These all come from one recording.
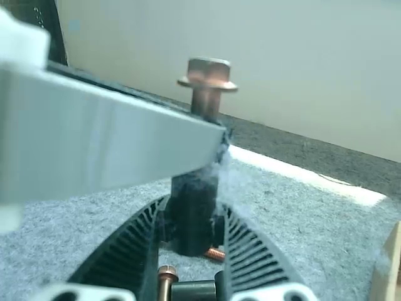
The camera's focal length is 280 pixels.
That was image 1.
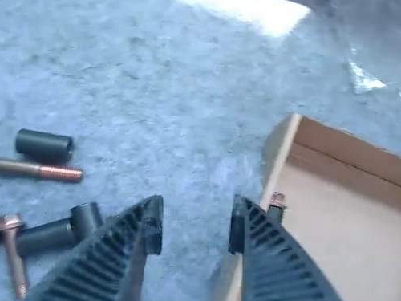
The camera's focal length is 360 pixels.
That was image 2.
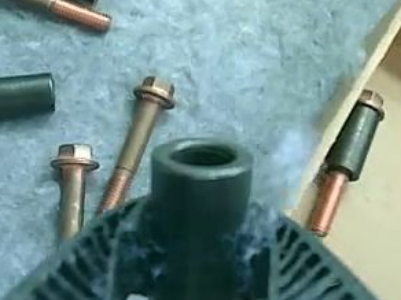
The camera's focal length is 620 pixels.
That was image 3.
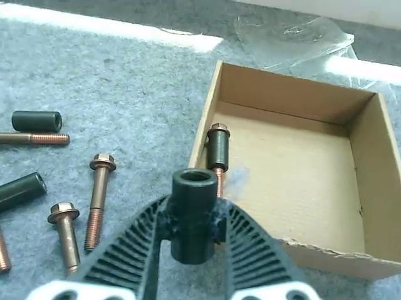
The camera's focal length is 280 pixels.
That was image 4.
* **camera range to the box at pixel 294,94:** 0.27 metres
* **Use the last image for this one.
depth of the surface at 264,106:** 0.29 metres
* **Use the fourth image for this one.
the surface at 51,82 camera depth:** 0.29 metres
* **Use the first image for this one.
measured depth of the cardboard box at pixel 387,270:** 0.19 metres
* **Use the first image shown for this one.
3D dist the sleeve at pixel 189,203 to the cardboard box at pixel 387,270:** 0.17 metres
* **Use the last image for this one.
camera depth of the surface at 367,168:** 0.24 metres
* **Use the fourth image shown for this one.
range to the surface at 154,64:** 0.32 metres
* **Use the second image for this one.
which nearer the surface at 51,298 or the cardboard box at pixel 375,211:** the surface at 51,298
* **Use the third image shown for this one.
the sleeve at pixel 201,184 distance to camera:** 0.10 metres
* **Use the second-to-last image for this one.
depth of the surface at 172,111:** 0.30 metres
